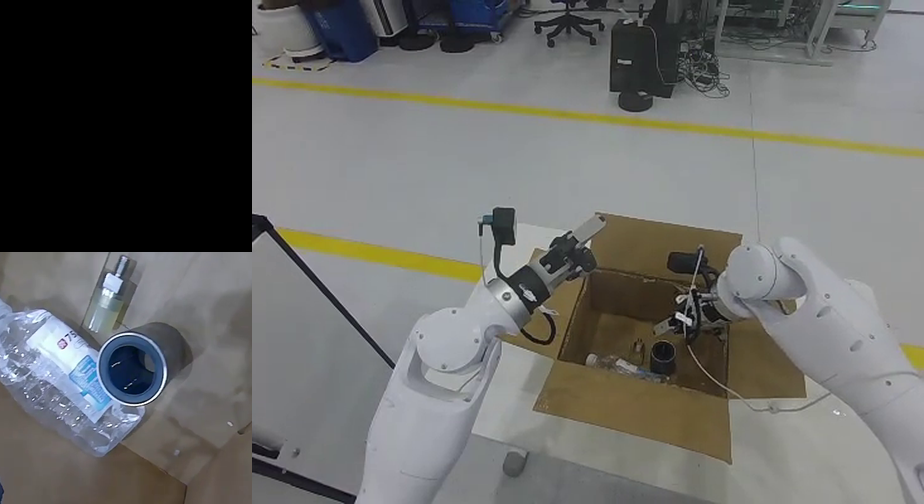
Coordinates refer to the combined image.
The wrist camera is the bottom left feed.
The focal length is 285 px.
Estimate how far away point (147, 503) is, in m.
0.271
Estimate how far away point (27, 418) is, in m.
0.279
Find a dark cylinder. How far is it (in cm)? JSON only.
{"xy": [137, 365], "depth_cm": 23.5}
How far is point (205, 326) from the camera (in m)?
0.232
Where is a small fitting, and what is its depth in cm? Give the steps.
Location: (108, 297)
Opposite edges: (96, 335), (127, 257)
Apparent size = √((127 - 96)² + (335 - 257)²) = 84 px
True size ≈ 7.3 cm
Distance = focal length · true size / apparent size = 285 · 7.3 / 84 = 24.8 cm
